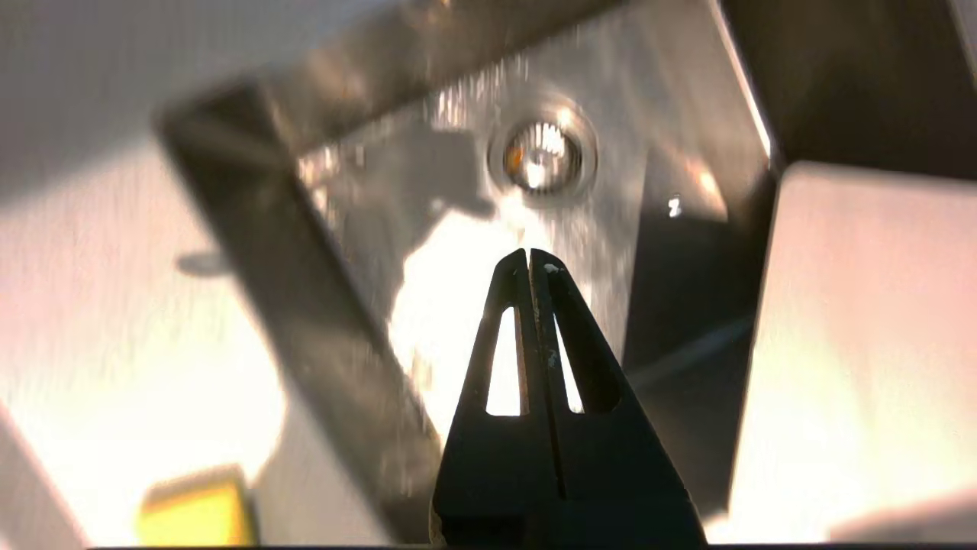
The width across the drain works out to 113 mm.
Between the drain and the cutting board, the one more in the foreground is the cutting board.
